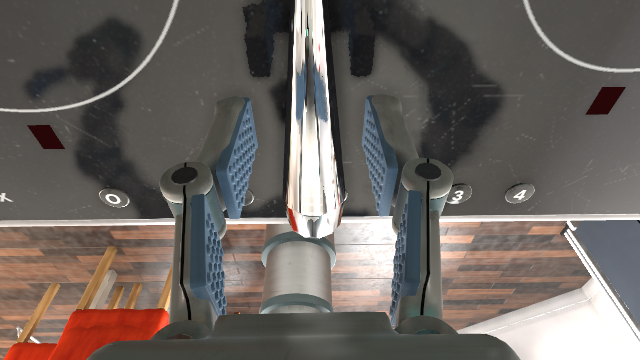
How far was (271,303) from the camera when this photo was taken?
619 mm

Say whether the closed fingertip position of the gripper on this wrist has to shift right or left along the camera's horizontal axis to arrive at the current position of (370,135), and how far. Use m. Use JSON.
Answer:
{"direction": "right", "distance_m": 0.024}

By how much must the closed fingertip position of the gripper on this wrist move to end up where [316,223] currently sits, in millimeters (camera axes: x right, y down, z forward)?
(2, 39, 51)

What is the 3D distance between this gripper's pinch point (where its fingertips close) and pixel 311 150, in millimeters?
23

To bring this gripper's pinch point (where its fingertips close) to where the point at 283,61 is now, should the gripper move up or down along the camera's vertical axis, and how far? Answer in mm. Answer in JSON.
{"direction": "up", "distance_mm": 39}

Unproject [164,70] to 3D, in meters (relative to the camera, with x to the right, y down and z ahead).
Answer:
(-0.073, -0.052, 0.162)

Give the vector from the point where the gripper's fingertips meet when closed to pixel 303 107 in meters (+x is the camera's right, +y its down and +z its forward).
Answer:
(-0.003, -0.015, 0.012)

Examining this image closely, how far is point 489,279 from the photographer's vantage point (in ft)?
6.742

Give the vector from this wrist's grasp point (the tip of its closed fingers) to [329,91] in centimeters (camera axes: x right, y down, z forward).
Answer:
(0.8, -2.2, 1.1)

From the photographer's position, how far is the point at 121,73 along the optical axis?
163 mm

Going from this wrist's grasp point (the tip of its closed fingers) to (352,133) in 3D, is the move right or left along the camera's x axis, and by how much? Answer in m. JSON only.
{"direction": "right", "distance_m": 0.022}

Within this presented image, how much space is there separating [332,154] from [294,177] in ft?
0.075

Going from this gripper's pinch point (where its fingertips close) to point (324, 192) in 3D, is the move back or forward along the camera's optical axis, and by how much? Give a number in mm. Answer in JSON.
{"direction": "forward", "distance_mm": 39}

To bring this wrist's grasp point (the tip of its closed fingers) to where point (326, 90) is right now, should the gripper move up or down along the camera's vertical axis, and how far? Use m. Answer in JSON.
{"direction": "up", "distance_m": 0.022}

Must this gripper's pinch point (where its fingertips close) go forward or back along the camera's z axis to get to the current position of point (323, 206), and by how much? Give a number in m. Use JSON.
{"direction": "forward", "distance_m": 0.043}

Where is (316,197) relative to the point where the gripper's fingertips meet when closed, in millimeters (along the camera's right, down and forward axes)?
(3, 24, 39)

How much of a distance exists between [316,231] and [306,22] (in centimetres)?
10.8

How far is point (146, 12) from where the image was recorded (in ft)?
0.473

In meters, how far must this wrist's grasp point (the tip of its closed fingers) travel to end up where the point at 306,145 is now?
0.022

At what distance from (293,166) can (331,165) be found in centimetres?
1.9
